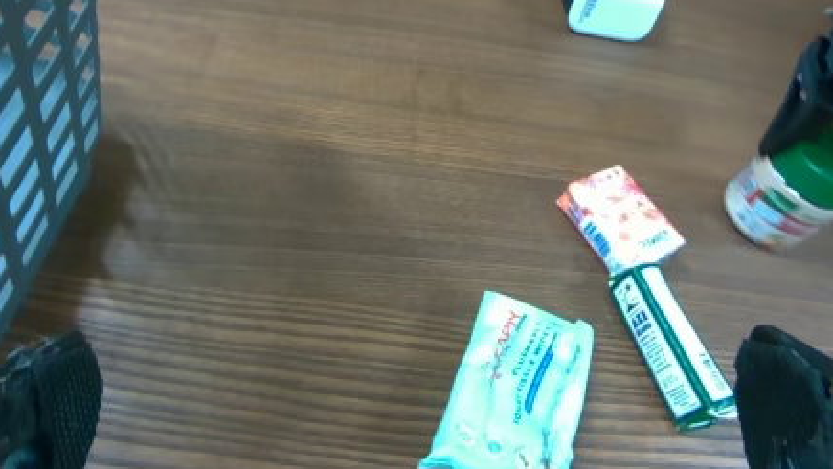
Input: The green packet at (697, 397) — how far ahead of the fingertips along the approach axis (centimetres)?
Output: 18.3 cm
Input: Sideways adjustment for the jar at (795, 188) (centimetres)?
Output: Right: 25.9 cm
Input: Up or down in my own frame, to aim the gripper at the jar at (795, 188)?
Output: Down
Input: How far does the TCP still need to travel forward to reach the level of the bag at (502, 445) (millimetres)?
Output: 139 mm
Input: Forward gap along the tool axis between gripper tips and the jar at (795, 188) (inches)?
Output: 11.9 in
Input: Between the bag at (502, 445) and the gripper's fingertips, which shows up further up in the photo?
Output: The gripper's fingertips
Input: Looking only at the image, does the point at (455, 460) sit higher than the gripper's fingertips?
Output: No
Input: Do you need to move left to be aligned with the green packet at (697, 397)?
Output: No
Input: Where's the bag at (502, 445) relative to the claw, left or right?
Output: Right
